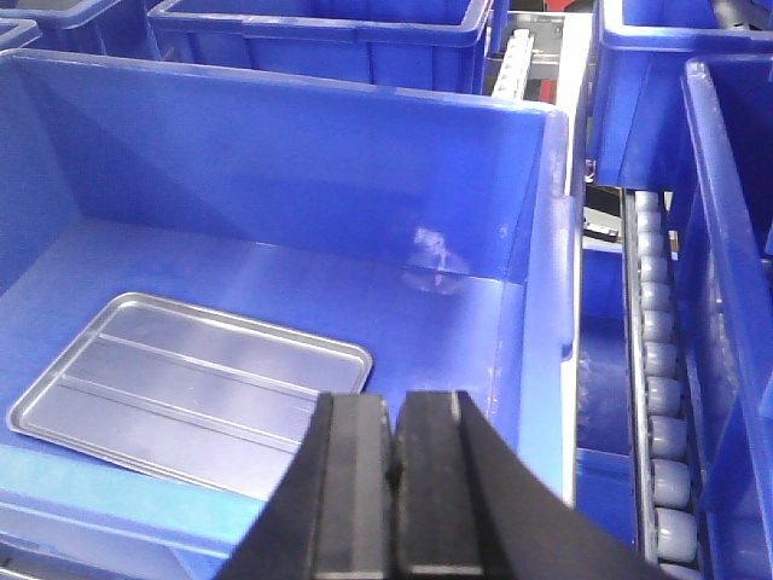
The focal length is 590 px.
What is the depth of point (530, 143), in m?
0.456
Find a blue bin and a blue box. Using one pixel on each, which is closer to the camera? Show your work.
Blue bin: at (417, 45), depth ≈ 59.9 cm
Blue box: at (647, 36), depth ≈ 53.1 cm
Compare the depths: 53.1 < 59.9
Closer to the camera: blue box
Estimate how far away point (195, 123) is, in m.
0.523
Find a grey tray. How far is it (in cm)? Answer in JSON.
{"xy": [167, 387], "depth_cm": 46.6}
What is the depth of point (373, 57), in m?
0.624
